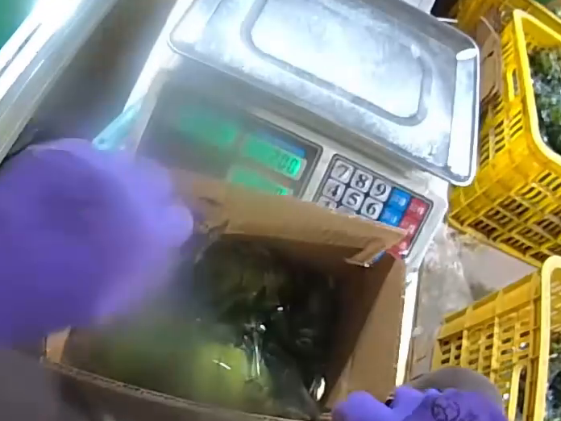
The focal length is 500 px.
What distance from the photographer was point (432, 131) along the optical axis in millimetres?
495

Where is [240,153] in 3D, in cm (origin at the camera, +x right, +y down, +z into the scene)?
(-3.8, -5.4, 47.0)

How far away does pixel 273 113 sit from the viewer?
0.459m

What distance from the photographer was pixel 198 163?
475 mm

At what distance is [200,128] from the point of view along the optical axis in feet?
1.520

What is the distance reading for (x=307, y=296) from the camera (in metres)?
0.388

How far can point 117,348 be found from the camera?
0.972 feet

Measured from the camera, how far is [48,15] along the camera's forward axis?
487 mm

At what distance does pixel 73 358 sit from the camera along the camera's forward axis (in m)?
0.292

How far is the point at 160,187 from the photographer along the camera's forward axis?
232 mm

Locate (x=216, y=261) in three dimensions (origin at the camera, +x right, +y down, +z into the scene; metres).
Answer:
(-0.047, 0.037, 0.359)
